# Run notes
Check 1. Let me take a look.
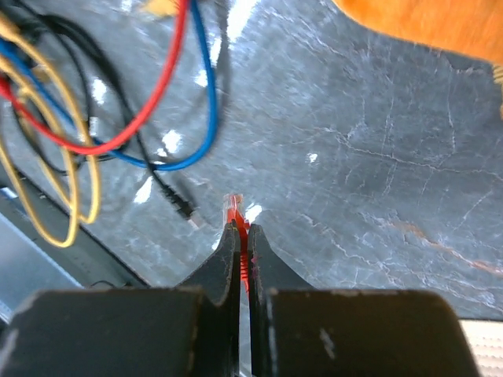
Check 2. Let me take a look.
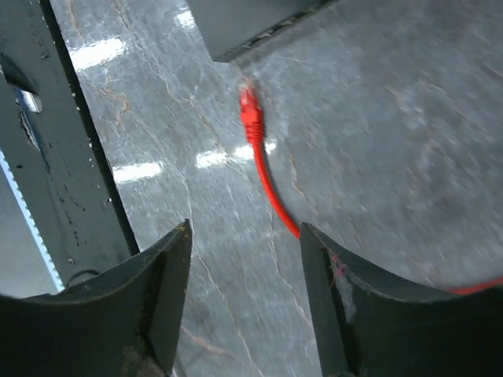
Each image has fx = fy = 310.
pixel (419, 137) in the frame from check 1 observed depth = 168 millimetres
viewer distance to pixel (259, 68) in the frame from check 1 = 185 millimetres
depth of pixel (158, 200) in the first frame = 283 millimetres
